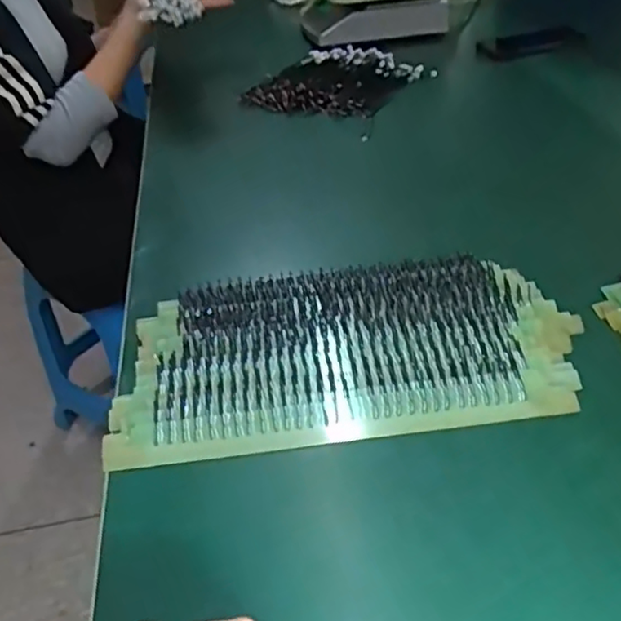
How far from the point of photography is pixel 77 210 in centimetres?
112.6

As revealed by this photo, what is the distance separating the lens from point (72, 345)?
4.612 ft

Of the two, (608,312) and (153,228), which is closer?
(608,312)

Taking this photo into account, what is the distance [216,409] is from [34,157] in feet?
2.363

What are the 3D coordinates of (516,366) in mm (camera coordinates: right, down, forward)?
(144, 40, 440)

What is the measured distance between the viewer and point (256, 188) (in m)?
0.925

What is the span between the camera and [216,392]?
0.447m

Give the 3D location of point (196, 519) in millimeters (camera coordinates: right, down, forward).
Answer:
(-71, 130, 391)

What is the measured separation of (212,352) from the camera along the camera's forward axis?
0.474 metres

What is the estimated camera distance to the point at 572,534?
1.158 ft

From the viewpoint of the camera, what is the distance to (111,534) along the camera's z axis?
0.387m

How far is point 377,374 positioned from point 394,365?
0.015m

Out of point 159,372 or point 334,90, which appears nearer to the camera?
point 159,372

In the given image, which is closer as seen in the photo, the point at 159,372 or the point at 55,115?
the point at 159,372

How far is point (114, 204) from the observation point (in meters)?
1.132

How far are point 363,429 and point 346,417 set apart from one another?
0.57 inches

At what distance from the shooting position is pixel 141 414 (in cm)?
43.5

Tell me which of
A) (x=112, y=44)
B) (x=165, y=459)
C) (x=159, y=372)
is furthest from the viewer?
(x=112, y=44)

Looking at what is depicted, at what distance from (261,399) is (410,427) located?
10.3cm

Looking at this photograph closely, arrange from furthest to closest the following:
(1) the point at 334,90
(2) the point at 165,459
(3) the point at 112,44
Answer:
1. (3) the point at 112,44
2. (1) the point at 334,90
3. (2) the point at 165,459

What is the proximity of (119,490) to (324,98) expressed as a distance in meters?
0.653

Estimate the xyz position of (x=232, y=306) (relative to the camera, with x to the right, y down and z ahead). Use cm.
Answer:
(-6.2, -0.2, 51.3)

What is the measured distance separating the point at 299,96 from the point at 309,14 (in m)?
0.379
